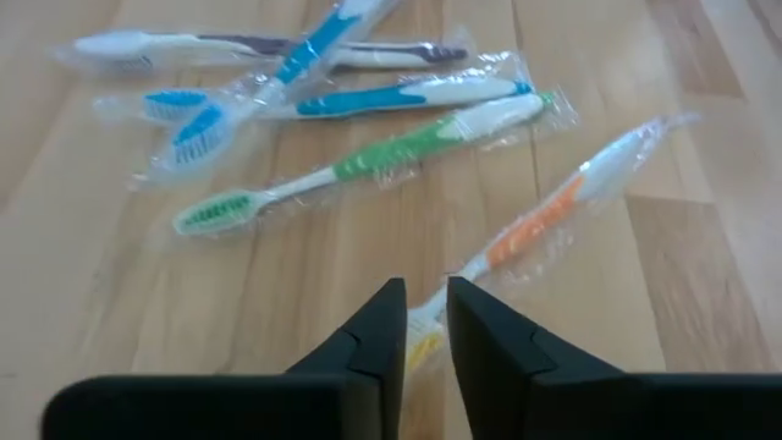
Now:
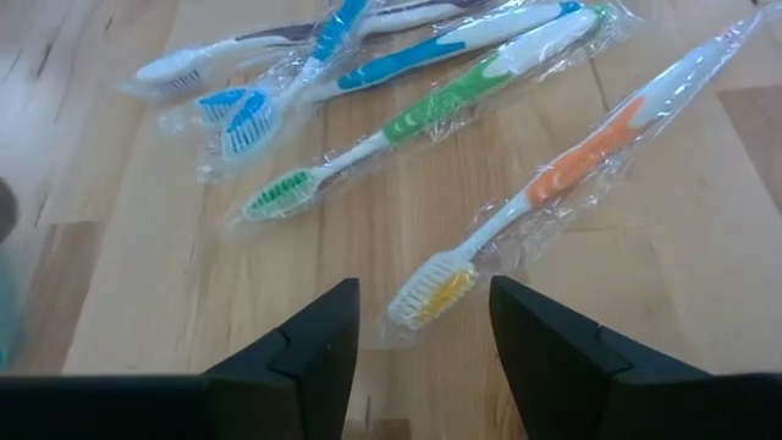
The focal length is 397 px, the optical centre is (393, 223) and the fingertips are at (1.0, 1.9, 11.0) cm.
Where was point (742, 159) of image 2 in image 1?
[636, 259]
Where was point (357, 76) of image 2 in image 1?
[317, 105]
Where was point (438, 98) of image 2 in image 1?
[391, 147]
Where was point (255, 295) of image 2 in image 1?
[171, 313]
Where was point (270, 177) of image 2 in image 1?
[208, 193]
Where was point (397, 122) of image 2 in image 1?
[349, 162]
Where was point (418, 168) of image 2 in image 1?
[360, 212]
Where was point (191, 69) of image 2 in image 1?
[141, 53]
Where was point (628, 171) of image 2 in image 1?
[568, 248]
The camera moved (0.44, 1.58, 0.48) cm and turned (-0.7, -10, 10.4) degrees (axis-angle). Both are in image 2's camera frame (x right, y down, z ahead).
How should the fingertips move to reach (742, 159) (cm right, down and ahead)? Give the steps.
Same point in image 1: (636, 259)
Lens distortion: small
With the camera's turn undone = (636, 259) rotated by (0.7, 10, -10.4) degrees = (746, 201)
Parallax in y = 201 - 159 = 42 px
Pixels from centre = 201 - 223 = -22 px
Depth = (focal length * move down - pixels from centre * move ahead) / parallax = (397 * 1.58 - (-22) * 0.48) / 42 = (627.26 - (-10.56)) / 42 = 637.82 / 42 = 15.2 cm
Right of the camera = (x - centre x) * depth / focal length = (742 - 393) * 15.2 / 397 = 13.4 cm
Down from the camera = (y - centre y) * depth / focal length = (159 - 223) * 15.2 / 397 = -2.5 cm
Offset = (right, down, depth) - fingertips = (13.4, -2.5, 15.2) - (1.0, 1.9, 11.0) = (12.4, -4.4, 4.2) cm
Between the fingers? no
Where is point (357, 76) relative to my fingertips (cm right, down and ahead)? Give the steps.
Same point in image 1: (317, 105)
Lens distortion: small
With the camera's turn undone = (317, 105) rotated by (0.7, 10, -10.4) degrees = (367, 112)
Parallax in y = 112 - 76 = 36 px
Pixels from centre = 112 - 223 = -111 px
Depth = (focal length * move down - pixels from centre * move ahead) / parallax = (397 * 1.58 - (-111) * 0.48) / 36 = (627.26 - (-53.28)) / 36 = 680.54 / 36 = 18.9 cm
Right of the camera = (x - centre x) * depth / focal length = (357 - 393) * 18.9 / 397 = -1.7 cm
Down from the camera = (y - centre y) * depth / focal length = (76 - 223) * 18.9 / 397 = -7.0 cm
Offset = (right, down, depth) - fingertips = (-1.7, -7.0, 18.9) - (1.0, 1.9, 11.0) = (-2.7, -8.9, 7.9) cm
Between the fingers? no
